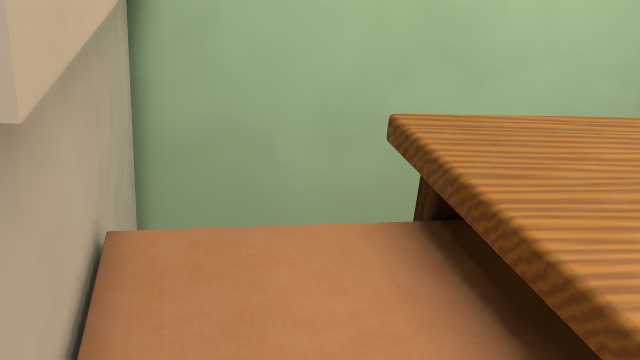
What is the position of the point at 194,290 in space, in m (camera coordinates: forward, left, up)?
(0.646, 0.141, -0.125)

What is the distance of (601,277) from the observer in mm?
488

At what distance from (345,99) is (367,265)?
0.73 meters

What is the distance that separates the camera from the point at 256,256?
72.5 centimetres

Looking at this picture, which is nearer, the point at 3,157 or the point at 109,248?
the point at 3,157

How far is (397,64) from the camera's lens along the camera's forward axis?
4.562 feet

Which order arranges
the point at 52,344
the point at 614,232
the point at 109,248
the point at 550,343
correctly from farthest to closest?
the point at 109,248, the point at 550,343, the point at 614,232, the point at 52,344

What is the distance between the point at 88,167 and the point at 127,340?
0.23 metres

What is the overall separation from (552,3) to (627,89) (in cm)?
35.9

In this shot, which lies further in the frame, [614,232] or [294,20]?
[294,20]

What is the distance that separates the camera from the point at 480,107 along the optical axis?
4.881 ft

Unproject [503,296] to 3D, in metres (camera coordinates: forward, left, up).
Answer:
(0.686, -0.220, -0.140)

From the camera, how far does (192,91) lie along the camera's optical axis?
130.6 centimetres

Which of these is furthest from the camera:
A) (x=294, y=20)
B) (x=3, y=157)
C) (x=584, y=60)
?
(x=584, y=60)

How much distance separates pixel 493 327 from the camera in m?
0.63

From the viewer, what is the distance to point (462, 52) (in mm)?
1416

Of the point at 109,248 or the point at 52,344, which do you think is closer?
the point at 52,344

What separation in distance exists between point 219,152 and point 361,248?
0.70m

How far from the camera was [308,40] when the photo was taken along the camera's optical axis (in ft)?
4.33

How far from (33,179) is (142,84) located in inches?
35.26

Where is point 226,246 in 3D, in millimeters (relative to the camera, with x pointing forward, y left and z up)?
(742, 121, -86)

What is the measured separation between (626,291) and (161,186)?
1.11 m

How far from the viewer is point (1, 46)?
0.411 feet
